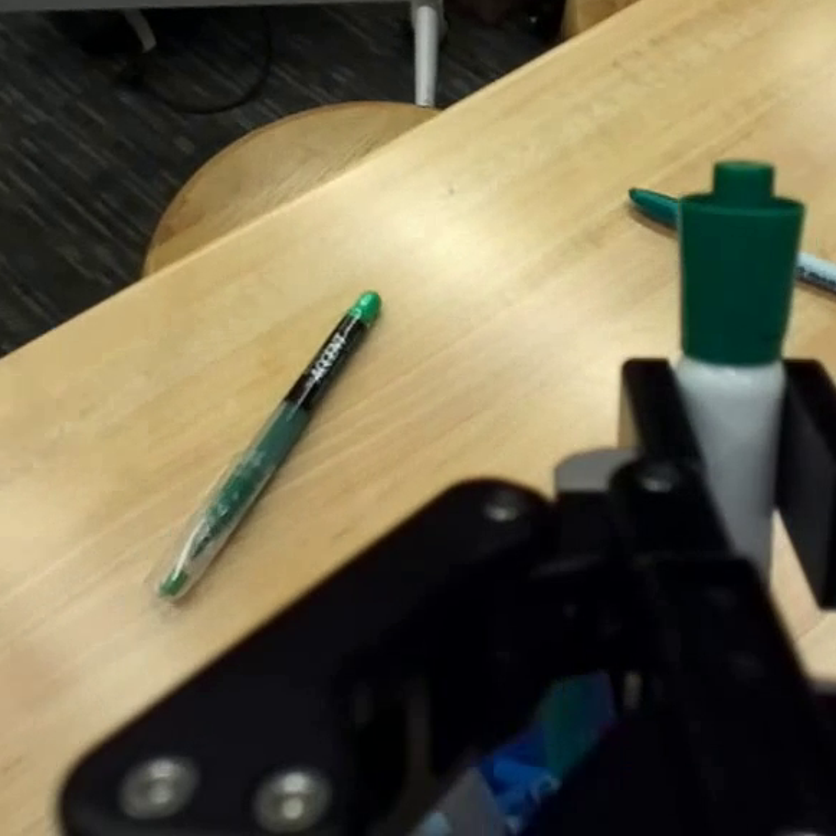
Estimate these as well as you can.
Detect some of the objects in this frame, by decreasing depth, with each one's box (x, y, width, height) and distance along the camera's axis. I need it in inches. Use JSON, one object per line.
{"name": "round wooden stool", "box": [144, 102, 293, 174], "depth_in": 35.1}
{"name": "green highlighter pen", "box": [157, 292, 226, 308], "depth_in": 14.7}

